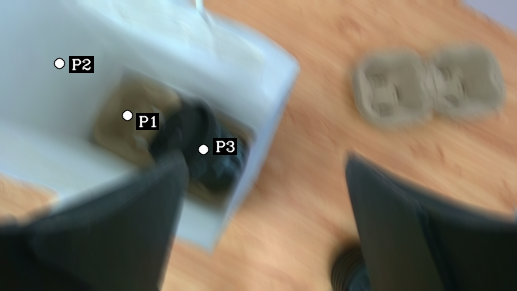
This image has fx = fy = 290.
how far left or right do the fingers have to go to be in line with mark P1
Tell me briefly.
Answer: Just about 193 millimetres left.
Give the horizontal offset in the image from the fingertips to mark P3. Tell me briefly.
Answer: Just about 64 millimetres left.
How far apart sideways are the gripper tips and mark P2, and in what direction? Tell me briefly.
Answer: It's 200 millimetres left.
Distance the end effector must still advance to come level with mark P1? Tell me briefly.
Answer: Mark P1 is 185 millimetres ahead.
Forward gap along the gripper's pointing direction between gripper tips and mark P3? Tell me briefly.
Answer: Roughly 89 millimetres.
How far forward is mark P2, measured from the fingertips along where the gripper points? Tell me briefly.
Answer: 141 millimetres from the fingertips.
